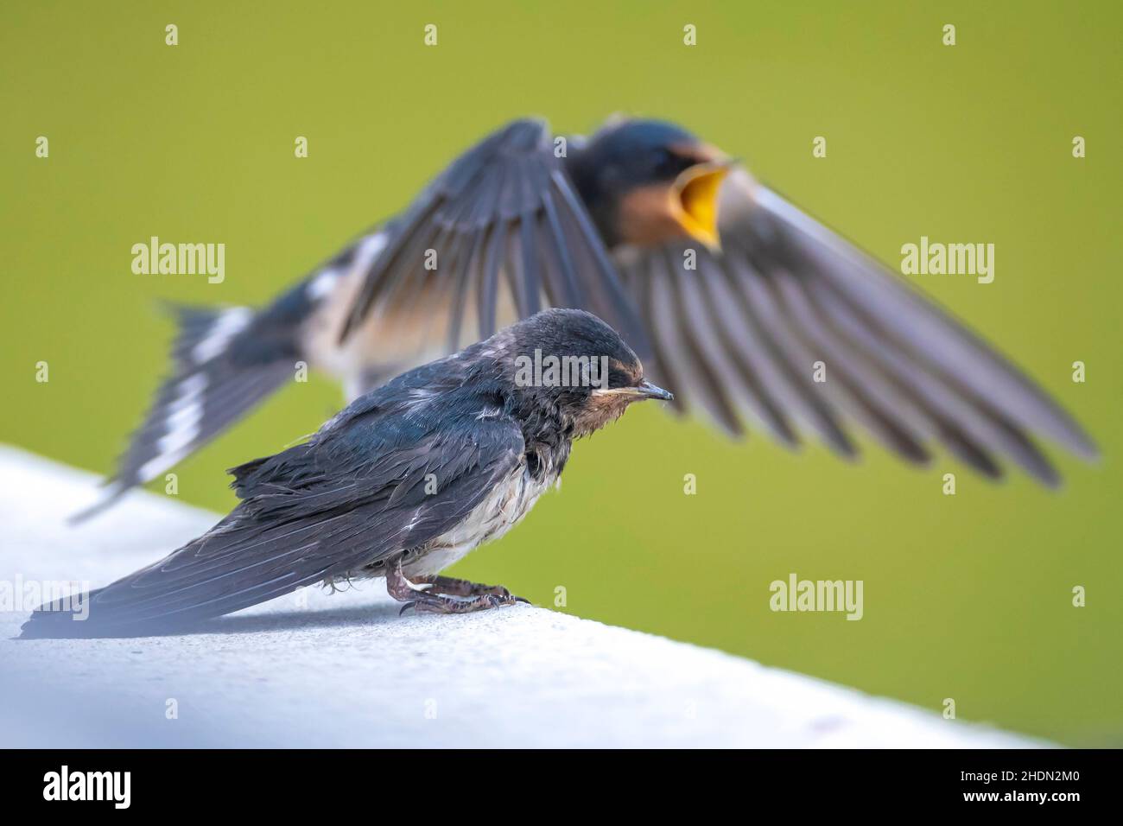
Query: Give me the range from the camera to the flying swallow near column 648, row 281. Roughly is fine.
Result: Maybe 490 mm.
